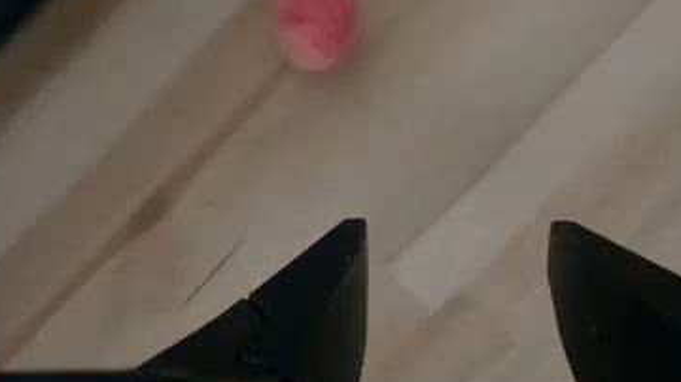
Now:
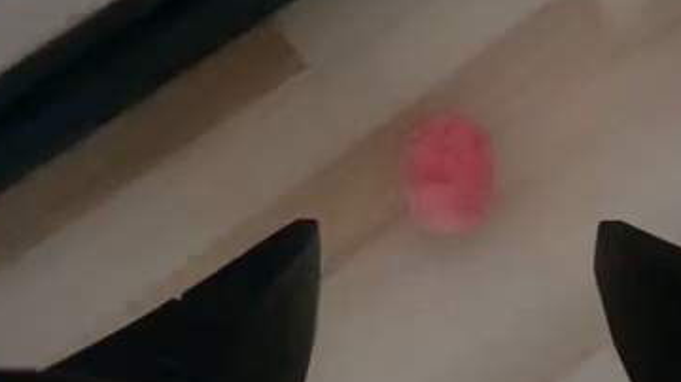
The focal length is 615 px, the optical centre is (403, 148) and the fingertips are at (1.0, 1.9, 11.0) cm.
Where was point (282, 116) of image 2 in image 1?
out of view
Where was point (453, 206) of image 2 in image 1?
[321, 44]
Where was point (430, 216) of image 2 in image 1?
[301, 54]
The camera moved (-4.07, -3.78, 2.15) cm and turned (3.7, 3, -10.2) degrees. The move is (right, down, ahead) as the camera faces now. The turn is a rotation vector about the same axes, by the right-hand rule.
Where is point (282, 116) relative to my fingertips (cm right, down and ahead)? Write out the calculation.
In image 1: out of view, so can't triangulate
Estimated depth ≈ 16.1 cm
Right of the camera = (x − centre x) × depth ÷ focal length = (282 − 403) × 16.1 ÷ 615 = -3.2 cm
Down from the camera = (y − centre y) × depth ÷ focal length = (116 − 148) × 16.1 ÷ 615 = -0.8 cm
From the fingertips = (right, down, depth) − fingertips = (-3.2, -0.8, 16.1) − (1.0, 1.9, 11.0) = (-4.2, -2.7, 5.1) cm
Would closing now pinch that exact spot? no
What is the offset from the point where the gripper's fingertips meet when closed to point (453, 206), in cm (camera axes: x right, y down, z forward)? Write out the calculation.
In image 1: (321, 44)
Lens distortion: small
Corrected for the turn = (321, 44) rotated by (-3.7, -3, 10.2) degrees = (305, 68)
Shift in x = 305 − 453 = -148 px
Pixels from centre = 305 − 403 = -98 px
Depth = (focal length × move right − pixels from centre × move ahead) ÷ shift = (615 × (-4.07) − (-98) × 2.15) ÷ (-148) = (-2503.05 − (-210.7)) ÷ (-148) = -2292.35 ÷ (-148) = 15.5 cm
Right of the camera = (x − centre x) × depth ÷ focal length = (453 − 403) × 15.5 ÷ 615 = 1.3 cm
Down from the camera = (y − centre y) × depth ÷ focal length = (206 − 148) × 15.5 ÷ 615 = 1.5 cm
From the fingertips = (right, down, depth) − fingertips = (1.3, 1.5, 15.5) − (1.0, 1.9, 11.0) = (0.3, -0.4, 4.5) cm
Would closing now pinch that exact spot? no
